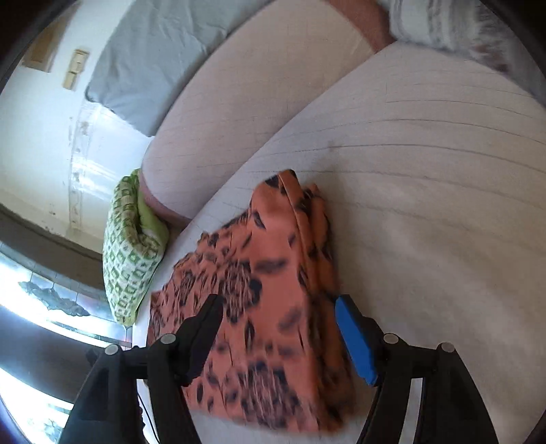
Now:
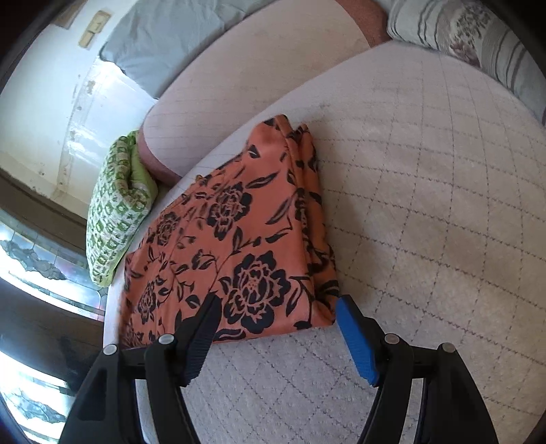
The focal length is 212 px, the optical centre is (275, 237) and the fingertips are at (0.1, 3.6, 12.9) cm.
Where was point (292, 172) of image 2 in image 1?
[304, 268]
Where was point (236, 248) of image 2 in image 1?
[249, 344]
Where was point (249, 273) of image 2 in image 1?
[263, 379]
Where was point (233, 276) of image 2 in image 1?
[248, 373]
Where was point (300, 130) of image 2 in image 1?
[309, 193]
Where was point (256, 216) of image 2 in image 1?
[267, 313]
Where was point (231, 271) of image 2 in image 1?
[245, 367]
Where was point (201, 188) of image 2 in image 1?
[211, 248]
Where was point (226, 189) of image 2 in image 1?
[234, 262]
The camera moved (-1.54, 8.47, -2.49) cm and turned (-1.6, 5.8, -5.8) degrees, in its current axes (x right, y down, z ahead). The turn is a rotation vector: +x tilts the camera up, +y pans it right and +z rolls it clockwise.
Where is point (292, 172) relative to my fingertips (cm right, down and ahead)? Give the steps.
Same point in image 1: (304, 268)
Lens distortion: small
With the camera's turn undone = (304, 268) rotated by (1.6, -5.8, 5.8) degrees = (279, 263)
Shift in y = 263 − 172 = 91 px
Pixels from centre = 263 − 237 = 26 px
Depth = (focal length × move down − pixels from centre × move ahead) / shift = (212 × 8.47 − 26 × (-2.49)) / 91 = (1795.64 − (-64.74)) / 91 = 1860.38 / 91 = 20.4 cm
Right of the camera ≈ 1.7 cm
Down from the camera ≈ -6.5 cm
Offset = (right, down, depth) − fingertips = (1.7, -6.5, 20.4) − (0.1, 3.6, 12.9) = (1.6, -10.1, 7.5) cm
Would closing now pinch that exact spot? no
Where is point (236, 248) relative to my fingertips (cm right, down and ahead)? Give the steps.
Same point in image 1: (249, 344)
Lens distortion: too large to triangulate
Depth ≈ 20.1 cm
Right of the camera = (x − centre x) × depth / focal length = (236 − 275) × 20.1 / 212 = -3.7 cm
Down from the camera = (y − centre y) × depth / focal length = (248 − 237) × 20.1 / 212 = 1.0 cm
Offset = (right, down, depth) − fingertips = (-3.7, 1.0, 20.1) − (0.1, 3.6, 12.9) = (-3.8, -2.6, 7.2) cm
Would closing now pinch that exact spot? no
